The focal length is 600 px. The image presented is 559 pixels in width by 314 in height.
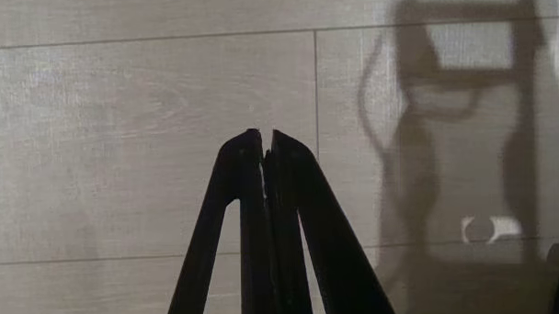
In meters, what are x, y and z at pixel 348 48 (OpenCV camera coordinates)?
(0.059, -0.095, 0.534)

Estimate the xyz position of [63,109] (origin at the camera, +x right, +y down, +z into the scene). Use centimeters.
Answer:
(-19.2, -4.3, 51.8)

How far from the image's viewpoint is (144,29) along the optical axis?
20.26 inches

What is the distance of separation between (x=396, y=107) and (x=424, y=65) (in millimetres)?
43

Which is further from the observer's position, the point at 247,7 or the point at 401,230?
the point at 401,230

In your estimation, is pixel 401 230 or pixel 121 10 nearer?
pixel 121 10

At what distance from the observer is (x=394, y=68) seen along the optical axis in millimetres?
540

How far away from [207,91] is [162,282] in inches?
7.16

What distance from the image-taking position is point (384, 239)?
0.56 m

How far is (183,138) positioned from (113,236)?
0.11m

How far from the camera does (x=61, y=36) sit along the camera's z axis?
509 millimetres

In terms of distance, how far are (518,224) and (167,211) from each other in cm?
32.0

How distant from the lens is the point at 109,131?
524 mm

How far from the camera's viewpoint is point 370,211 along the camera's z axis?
55.8cm

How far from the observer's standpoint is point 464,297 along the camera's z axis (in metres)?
0.58

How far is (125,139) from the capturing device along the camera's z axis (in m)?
0.53

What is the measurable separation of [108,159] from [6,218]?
111 mm

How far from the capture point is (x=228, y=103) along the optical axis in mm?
531

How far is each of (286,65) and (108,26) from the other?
15.8 cm

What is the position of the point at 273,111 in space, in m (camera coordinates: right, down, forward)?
(-0.006, -0.040, 0.536)
